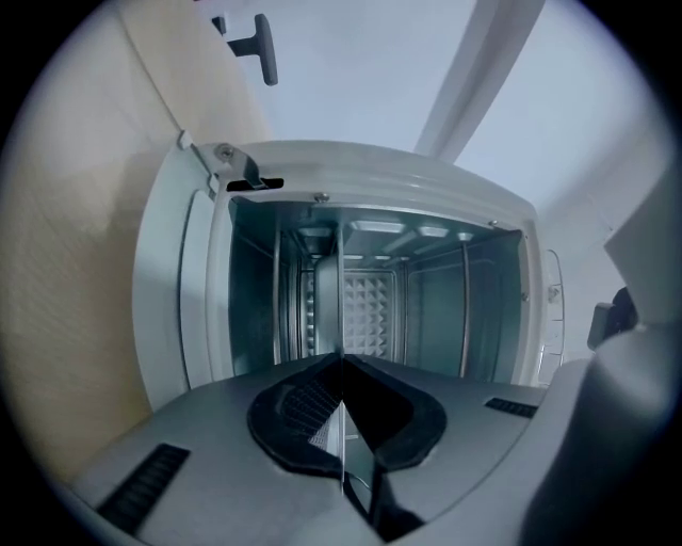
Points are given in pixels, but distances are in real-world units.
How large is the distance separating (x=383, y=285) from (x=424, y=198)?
243 millimetres

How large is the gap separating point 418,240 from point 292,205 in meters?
0.109

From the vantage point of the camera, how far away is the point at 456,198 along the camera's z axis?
89mm

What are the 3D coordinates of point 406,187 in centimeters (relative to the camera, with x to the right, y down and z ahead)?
(4.0, -5.3, 9.0)

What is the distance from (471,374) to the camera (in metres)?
0.131

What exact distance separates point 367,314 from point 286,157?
29.2 centimetres

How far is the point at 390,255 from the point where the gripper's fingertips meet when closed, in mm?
116

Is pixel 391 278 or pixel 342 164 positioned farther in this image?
pixel 391 278

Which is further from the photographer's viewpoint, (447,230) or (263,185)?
(447,230)

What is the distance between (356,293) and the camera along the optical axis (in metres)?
0.314

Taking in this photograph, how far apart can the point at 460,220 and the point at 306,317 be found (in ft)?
0.794

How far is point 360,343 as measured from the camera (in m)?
0.304

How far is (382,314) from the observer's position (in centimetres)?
31.8

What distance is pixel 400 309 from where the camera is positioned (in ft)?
1.015

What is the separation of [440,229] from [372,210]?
6.2 centimetres

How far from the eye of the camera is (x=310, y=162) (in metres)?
0.077

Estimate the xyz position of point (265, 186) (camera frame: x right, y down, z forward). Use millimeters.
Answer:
(-43, -48, 79)

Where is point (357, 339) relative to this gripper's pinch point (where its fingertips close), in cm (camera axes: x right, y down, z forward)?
(2.2, 8.3, 19.4)

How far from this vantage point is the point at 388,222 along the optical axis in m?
0.108

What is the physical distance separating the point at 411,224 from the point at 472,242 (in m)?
0.084

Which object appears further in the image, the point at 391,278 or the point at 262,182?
the point at 391,278

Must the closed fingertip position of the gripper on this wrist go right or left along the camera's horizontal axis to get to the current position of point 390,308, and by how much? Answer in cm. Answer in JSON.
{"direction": "right", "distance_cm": 9.2}

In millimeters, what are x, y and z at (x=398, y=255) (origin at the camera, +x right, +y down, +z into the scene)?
(67, -20, 188)

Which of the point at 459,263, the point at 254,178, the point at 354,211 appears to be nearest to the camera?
the point at 254,178

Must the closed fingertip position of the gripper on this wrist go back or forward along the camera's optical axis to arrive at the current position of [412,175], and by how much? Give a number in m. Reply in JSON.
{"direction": "back", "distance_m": 0.020}

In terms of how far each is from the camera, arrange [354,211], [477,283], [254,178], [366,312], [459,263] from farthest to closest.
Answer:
[366,312] → [459,263] → [477,283] → [354,211] → [254,178]

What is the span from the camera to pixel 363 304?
314mm
